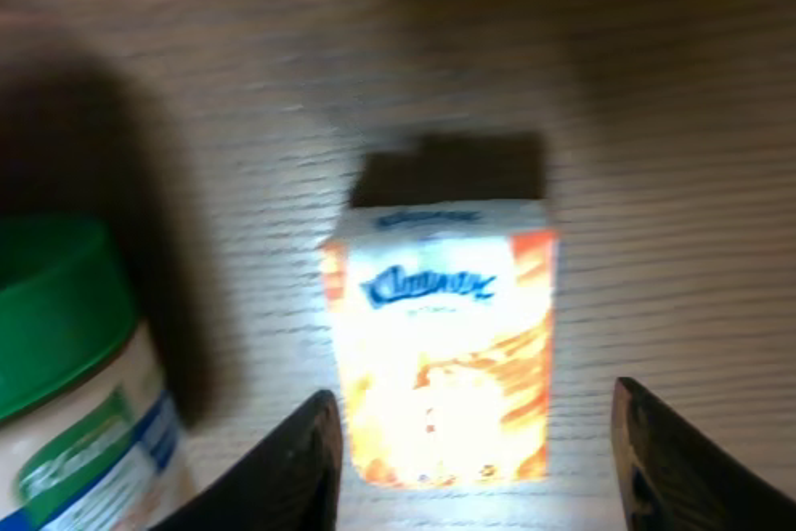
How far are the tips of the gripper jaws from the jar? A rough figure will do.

around 3 in

